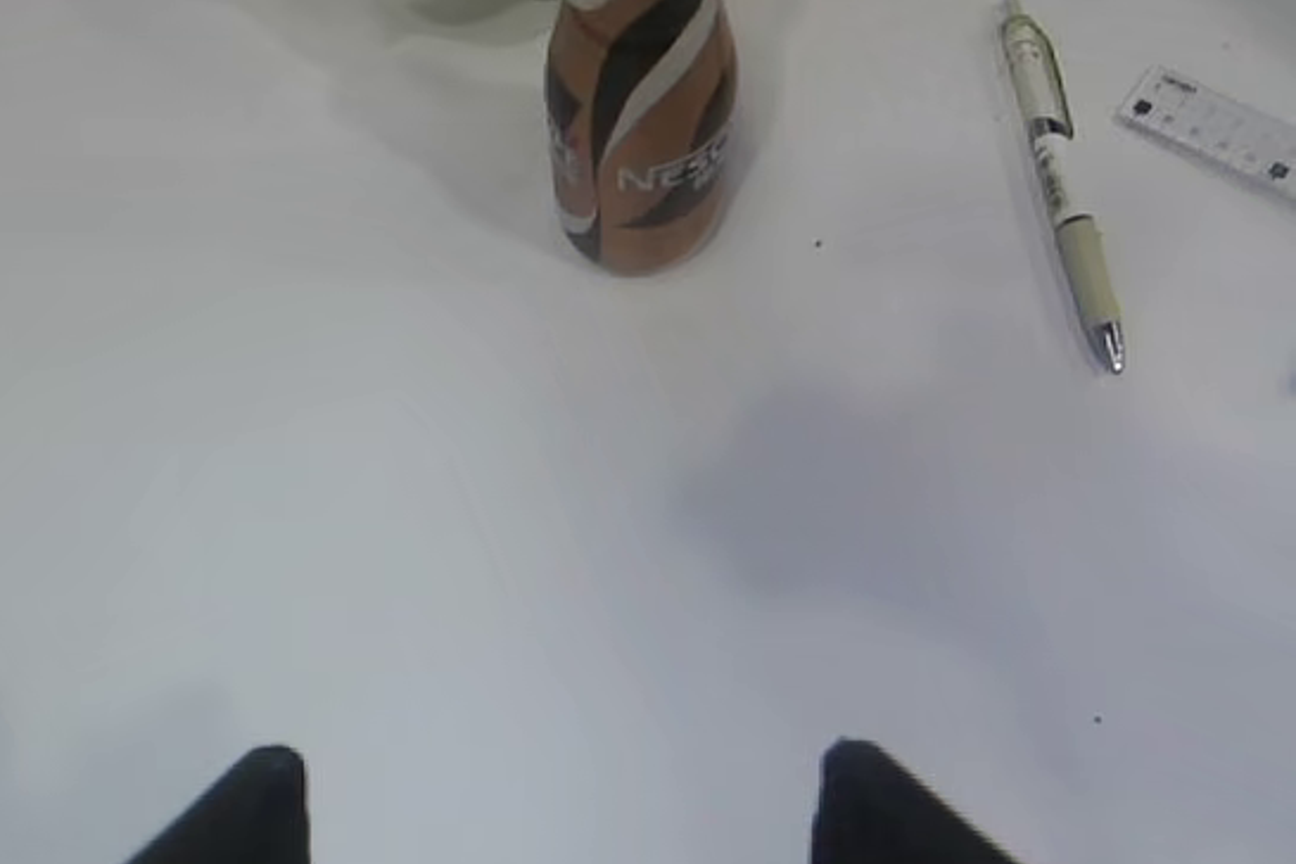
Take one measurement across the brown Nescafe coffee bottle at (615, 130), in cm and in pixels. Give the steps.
True size ≈ 5.0 cm
Opposite edges: (551, 130), (727, 130)
Size in pixels = 727 − 551 = 176 px
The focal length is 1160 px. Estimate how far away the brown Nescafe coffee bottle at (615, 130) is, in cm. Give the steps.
Depth = focal length × true size / size in pixels = 1160 × 5.0 / 176 = 33.0 cm
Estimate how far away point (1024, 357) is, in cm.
39.1
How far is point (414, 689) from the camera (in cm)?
37.3
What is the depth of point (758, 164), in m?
0.417
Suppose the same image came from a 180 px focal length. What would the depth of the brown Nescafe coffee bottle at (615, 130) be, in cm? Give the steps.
Depth = focal length × true size / size in pixels = 180 × 5.0 / 176 = 5.1 cm
